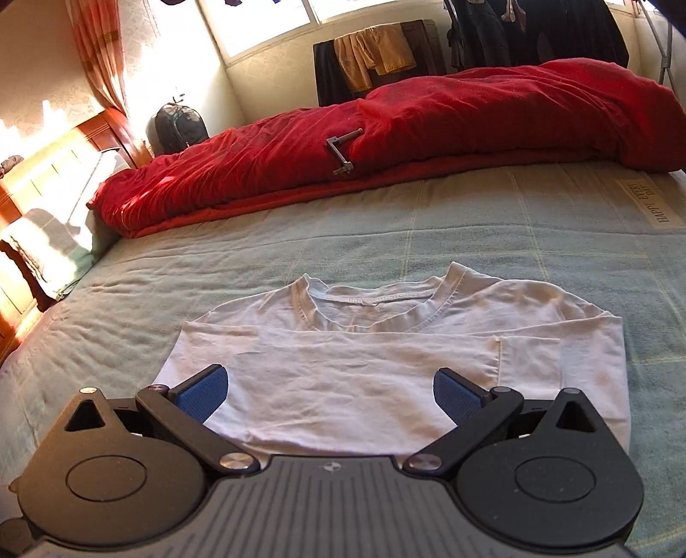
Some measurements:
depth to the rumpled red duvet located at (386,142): 20.4 inches
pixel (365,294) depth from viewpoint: 13.6 inches
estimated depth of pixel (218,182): 27.8 inches
